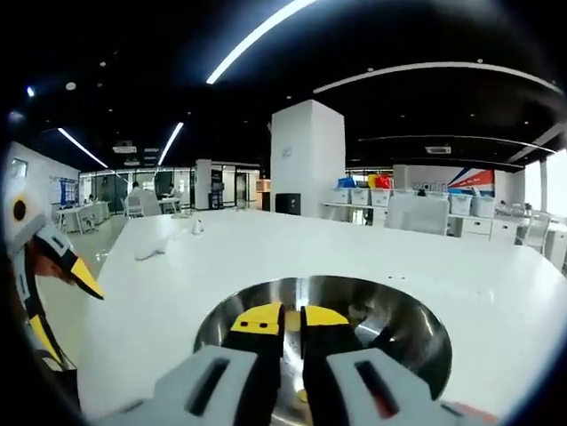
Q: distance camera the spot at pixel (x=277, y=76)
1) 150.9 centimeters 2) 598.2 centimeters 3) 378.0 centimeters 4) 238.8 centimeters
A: 4)
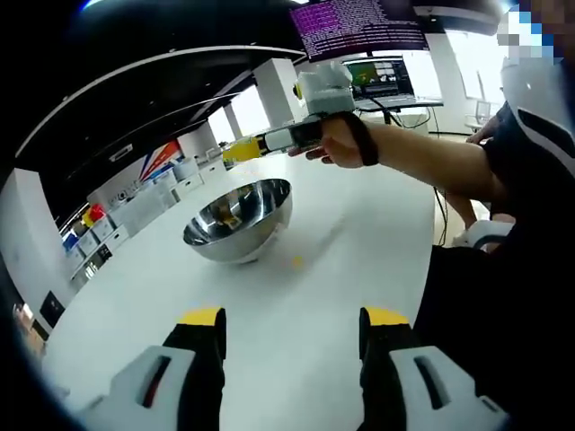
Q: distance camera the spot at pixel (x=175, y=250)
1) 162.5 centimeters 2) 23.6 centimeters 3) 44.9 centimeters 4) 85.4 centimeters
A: 3)
